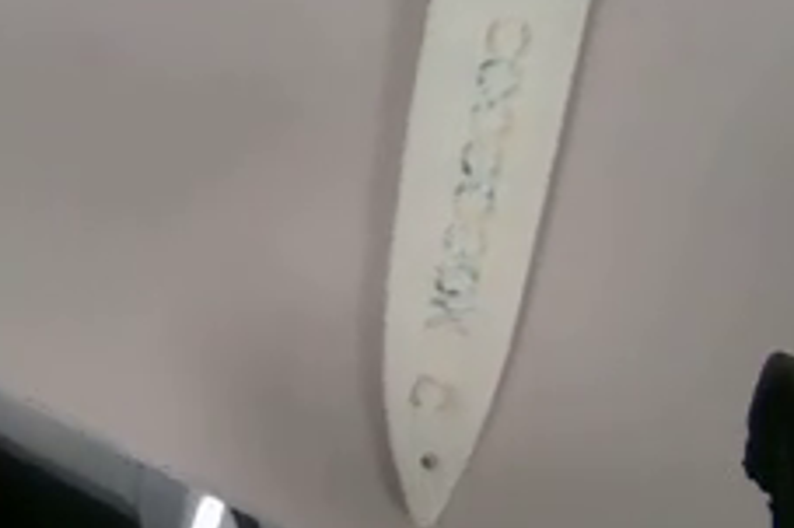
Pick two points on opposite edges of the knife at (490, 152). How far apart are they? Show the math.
Physical size ≈ 2.6 cm
Endpoints: (408, 137), (556, 165)
Size in the image = sqrt((556 - 408)^2 + (165 - 137)^2) = 151 px
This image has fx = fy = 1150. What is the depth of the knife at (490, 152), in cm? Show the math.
Distance from the camera = focal length * physical size / size in the image = 1150 * 2.6 / 151 = 19.8 cm
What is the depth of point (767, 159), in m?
0.194
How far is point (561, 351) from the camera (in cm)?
20.2
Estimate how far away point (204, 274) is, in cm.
20.2
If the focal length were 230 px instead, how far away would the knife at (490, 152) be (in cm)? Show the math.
Distance from the camera = focal length * physical size / size in the image = 230 * 2.6 / 151 = 4.0 cm
